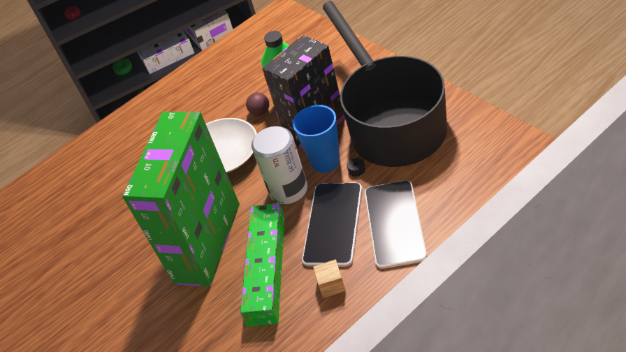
The camera depth at the cube at column 329, row 279 is 1.1 m.
Pixel column 373, row 216 is at a depth of 1.2 m.
Measured from the camera, the phone at column 332, row 224 is 1.2 m away.
Ranking the box at column 302, row 81 and pixel column 341, row 8 by depth, the farther comes out as pixel column 341, row 8.
